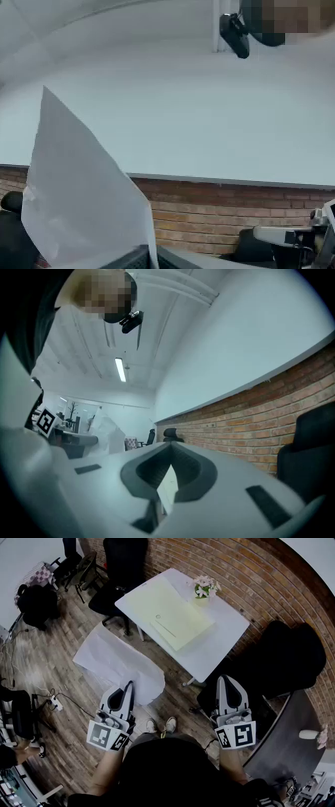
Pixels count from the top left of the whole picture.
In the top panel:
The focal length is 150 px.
Can you tell me which is farther away, pixel (174, 113) or pixel (189, 181)?
pixel (174, 113)
Assess if pixel (248, 236) is at a larger distance from the camera than pixel (269, 157). Write 1 for yes and 0 for no.
0
What's the depth of pixel (131, 93) in this frame? In cm, please. A rough figure will do.
roughly 129 centimeters
Tell me how far into the scene pixel (40, 48) sits, measured from the camera. In cm, please. A rough figure will do.
roughly 177 centimeters
Give me the depth of pixel (120, 35). In cm, please. A rough figure will do.
roughly 185 centimeters
